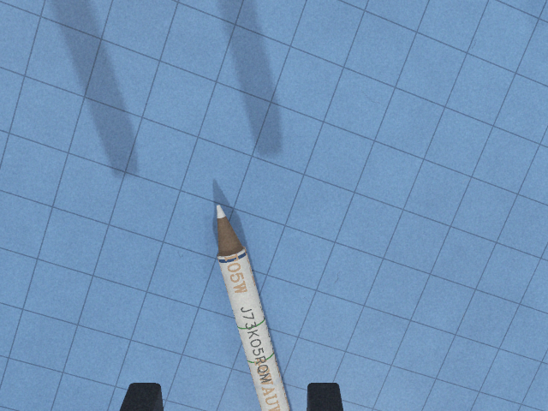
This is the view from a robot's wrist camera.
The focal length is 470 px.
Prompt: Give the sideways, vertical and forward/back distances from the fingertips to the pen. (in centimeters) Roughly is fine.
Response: right by 0cm, up by 0cm, forward by 3cm

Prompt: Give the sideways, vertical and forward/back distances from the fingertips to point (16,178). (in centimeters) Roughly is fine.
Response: left by 7cm, up by 4cm, forward by 4cm

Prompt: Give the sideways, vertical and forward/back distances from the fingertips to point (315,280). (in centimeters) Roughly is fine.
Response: right by 2cm, up by 1cm, forward by 5cm

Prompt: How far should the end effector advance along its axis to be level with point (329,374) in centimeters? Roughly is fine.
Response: about 4cm

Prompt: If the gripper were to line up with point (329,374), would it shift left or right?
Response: right

